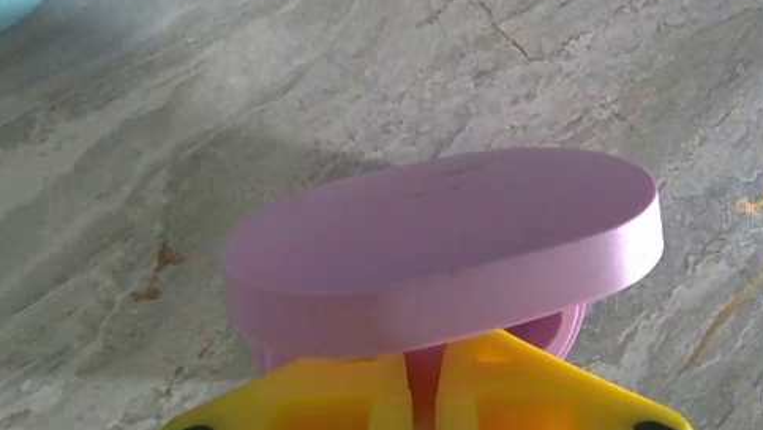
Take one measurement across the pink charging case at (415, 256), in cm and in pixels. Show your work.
True size ≈ 5.3 cm
Opposite edges: (228, 294), (659, 208)
Size in the image = √((659 - 228)² + (294 - 208)²) = 439 px
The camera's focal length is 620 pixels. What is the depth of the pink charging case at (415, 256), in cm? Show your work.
Depth = focal length × true size / size in the image = 620 × 5.3 / 439 = 7.5 cm
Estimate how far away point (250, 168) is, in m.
0.110
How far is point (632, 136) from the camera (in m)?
0.130
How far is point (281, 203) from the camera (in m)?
0.101
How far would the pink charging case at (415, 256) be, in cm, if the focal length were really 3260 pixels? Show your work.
Depth = focal length × true size / size in the image = 3260 × 5.3 / 439 = 39.4 cm
